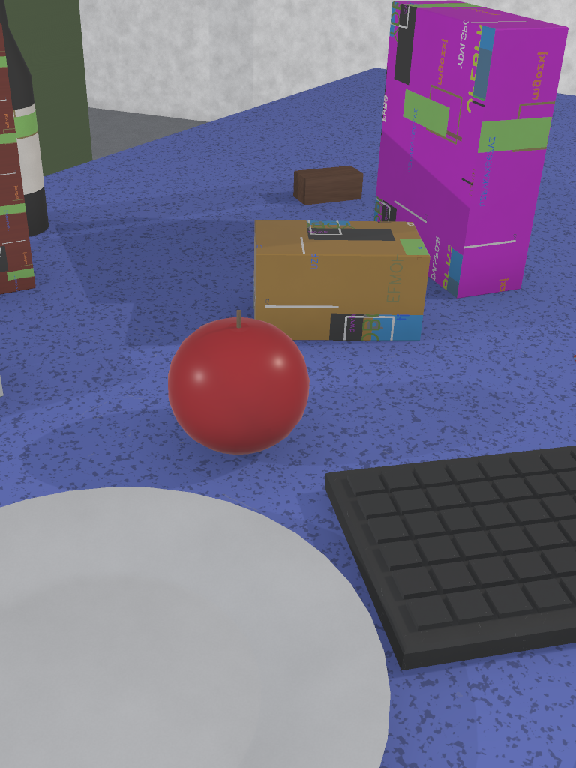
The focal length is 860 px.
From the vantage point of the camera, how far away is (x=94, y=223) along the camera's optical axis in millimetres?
829

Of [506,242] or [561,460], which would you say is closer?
[561,460]

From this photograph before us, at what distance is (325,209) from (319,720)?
0.635m

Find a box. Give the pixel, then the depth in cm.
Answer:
(340,279), 60.8 cm

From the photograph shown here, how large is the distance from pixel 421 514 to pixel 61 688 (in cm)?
19.1

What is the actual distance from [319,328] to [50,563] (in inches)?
11.29

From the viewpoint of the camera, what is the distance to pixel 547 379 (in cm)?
59.3

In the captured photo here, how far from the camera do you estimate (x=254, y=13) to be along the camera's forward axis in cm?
355.5

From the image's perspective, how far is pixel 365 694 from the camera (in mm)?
339

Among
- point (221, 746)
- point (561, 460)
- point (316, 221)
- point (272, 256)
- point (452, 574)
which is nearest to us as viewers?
point (221, 746)

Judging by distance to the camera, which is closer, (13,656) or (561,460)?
(13,656)

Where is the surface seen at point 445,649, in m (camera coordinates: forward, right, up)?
(0.367, 0.068, -0.114)

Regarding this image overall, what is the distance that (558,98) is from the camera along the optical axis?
138.9 cm

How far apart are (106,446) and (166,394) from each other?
6.7cm

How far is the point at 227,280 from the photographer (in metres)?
0.723

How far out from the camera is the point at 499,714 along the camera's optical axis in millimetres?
352

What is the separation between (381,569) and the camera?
404 mm

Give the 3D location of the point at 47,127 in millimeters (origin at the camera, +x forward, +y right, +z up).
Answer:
(2593, -729, 776)
